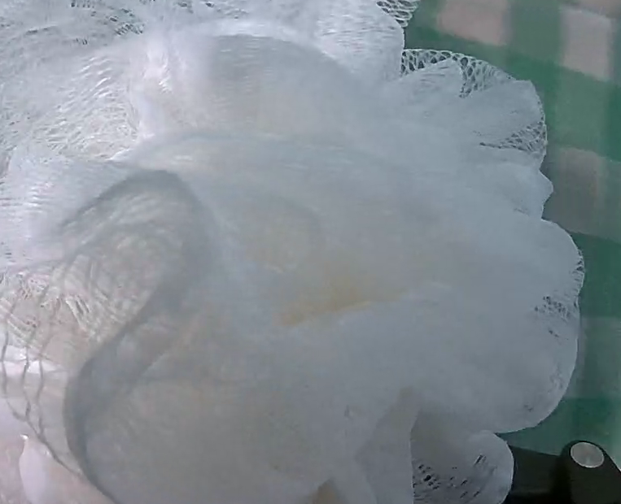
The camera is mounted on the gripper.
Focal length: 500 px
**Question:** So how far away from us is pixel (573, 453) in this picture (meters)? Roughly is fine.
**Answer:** Estimated at 0.08 m.

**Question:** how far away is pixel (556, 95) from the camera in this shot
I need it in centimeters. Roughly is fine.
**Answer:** 19 cm from the camera.

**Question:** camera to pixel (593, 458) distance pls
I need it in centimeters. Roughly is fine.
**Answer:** 8 cm, roughly.

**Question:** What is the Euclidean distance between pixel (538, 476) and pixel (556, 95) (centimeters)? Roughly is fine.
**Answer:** Estimated: 17 cm.

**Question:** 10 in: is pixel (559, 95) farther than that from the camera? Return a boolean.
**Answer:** false

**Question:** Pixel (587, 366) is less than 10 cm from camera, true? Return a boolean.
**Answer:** false

